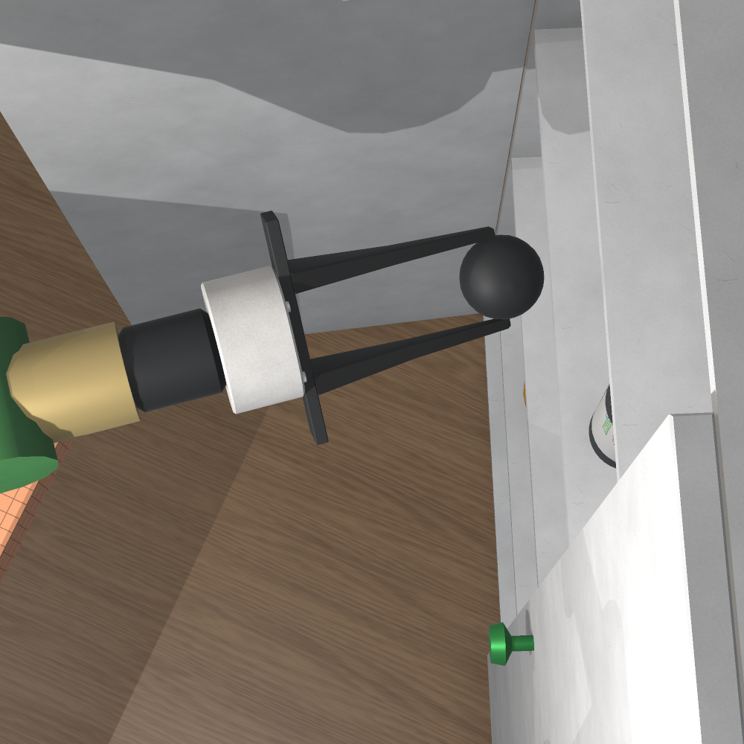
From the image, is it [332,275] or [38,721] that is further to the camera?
[38,721]

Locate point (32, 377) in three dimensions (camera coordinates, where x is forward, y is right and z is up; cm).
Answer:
(66.2, -14.9, -0.2)

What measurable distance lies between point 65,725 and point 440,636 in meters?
0.379

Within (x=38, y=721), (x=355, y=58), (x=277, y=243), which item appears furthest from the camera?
(x=38, y=721)

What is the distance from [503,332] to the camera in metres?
1.349

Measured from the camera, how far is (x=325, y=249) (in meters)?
1.330

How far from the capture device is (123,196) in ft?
3.802

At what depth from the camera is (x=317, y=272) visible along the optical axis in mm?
680

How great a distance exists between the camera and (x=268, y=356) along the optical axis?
67.3 centimetres

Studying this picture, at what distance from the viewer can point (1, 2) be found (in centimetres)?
86.1

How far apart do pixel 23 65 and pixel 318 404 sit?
0.366 metres

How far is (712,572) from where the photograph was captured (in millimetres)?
455

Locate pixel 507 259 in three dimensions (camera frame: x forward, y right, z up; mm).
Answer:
(692, 62, 52)

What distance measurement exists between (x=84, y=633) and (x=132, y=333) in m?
0.892

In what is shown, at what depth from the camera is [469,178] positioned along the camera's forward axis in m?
1.208

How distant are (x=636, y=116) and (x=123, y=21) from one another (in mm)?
338

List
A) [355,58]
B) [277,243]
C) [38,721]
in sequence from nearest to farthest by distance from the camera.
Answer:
[277,243] → [355,58] → [38,721]

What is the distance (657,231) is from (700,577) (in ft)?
0.927

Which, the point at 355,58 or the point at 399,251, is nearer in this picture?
the point at 399,251

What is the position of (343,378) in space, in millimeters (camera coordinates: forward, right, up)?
(698, -13, -3)

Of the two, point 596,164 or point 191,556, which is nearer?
point 596,164

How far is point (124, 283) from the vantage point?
1.353 metres
